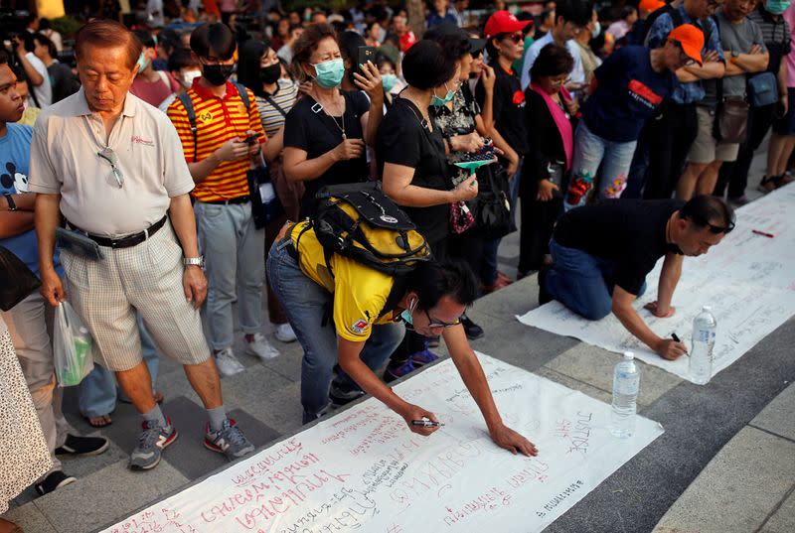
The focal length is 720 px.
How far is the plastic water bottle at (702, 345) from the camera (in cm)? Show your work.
Edges: (706, 305), (699, 384)
Actual span: about 38.6 cm
Span in the image = sqrt((706 - 699)^2 + (384 - 305)^2) = 79 px
Distance from the camera = focal length * actual span / span in the image = 720 * 38.6 / 79 = 351.8 cm
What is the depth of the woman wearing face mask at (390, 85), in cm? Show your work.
Edges: (380, 51), (389, 107)
Actual span: about 37.2 cm
Span in the image = sqrt((389 - 380)^2 + (107 - 51)^2) = 57 px
Distance from the camera = focal length * actual span / span in the image = 720 * 37.2 / 57 = 469.9 cm
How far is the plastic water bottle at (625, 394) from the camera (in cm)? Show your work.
Edges: (629, 351), (620, 438)
Actual span: about 37.6 cm
Span in the image = sqrt((629 - 620)^2 + (438 - 351)^2) = 87 px
Distance from the camera = focal length * actual span / span in the image = 720 * 37.6 / 87 = 311.2 cm
